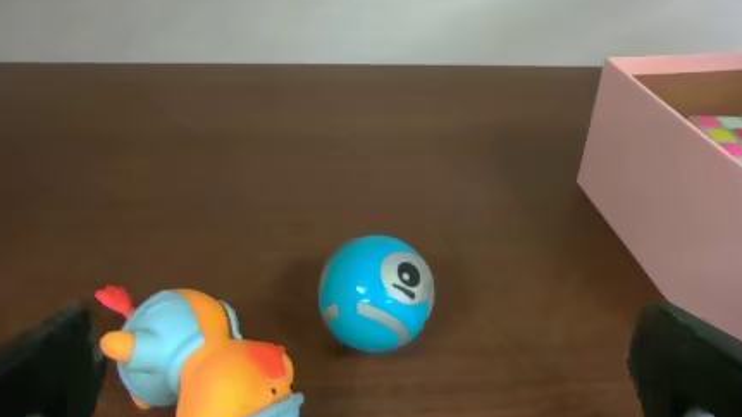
Q: Can you estimate how wide the blue ball actually is? I need it in cm. Reply in plain English.
A: About 5.5 cm across.
Q: From the camera, how far is the blue ball? I need it in cm. Reply in plain English.
A: Somewhere near 25.9 cm.
